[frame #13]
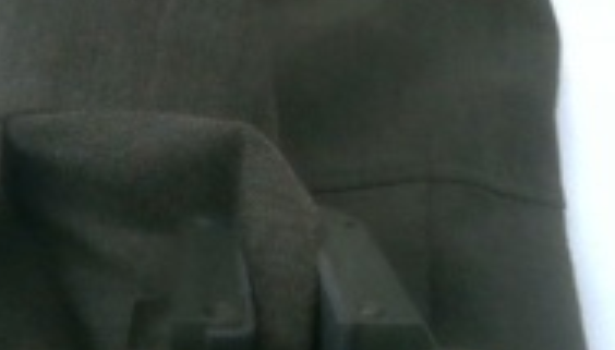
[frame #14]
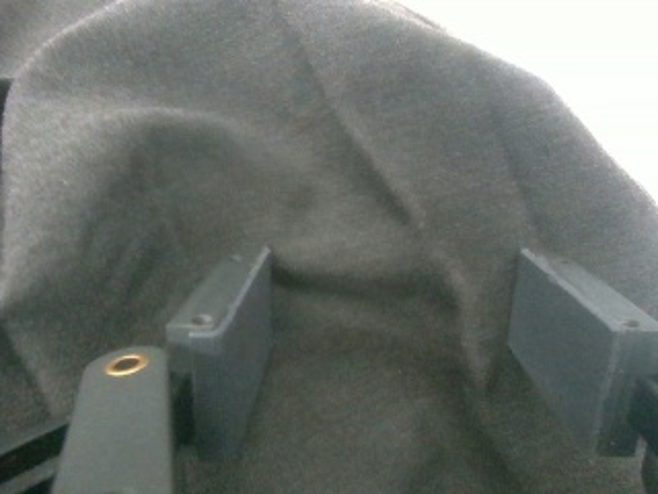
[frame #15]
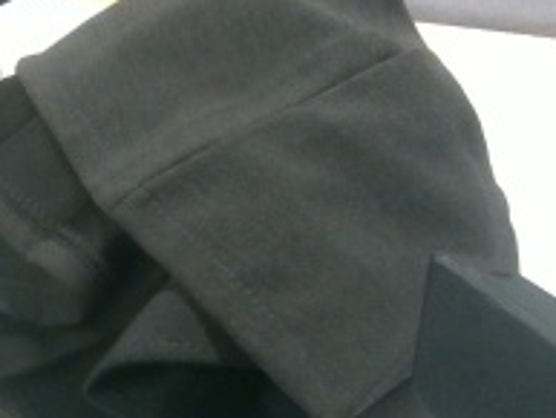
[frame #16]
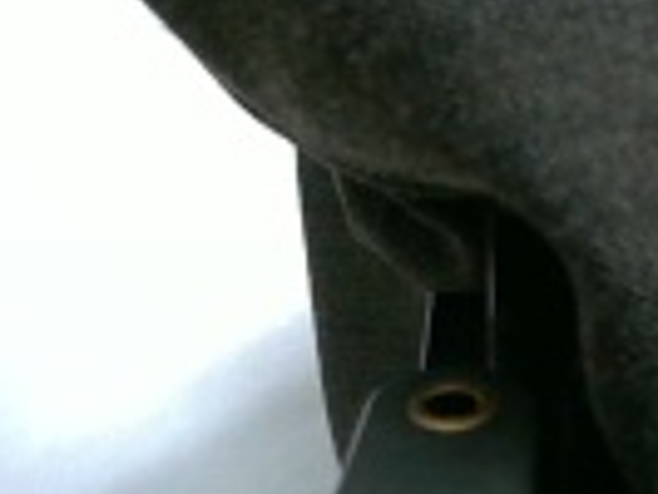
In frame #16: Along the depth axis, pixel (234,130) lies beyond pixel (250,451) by 2.0 in.
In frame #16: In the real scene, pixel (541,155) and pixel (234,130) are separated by 11.9 in, point to point.
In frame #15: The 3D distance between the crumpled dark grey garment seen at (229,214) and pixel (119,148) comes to 1.5 in.
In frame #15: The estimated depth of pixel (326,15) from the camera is 8.0 in.
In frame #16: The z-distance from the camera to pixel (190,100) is 14.3 in.
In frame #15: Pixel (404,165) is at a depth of 7.5 in.
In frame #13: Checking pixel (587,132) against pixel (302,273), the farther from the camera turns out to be pixel (587,132).
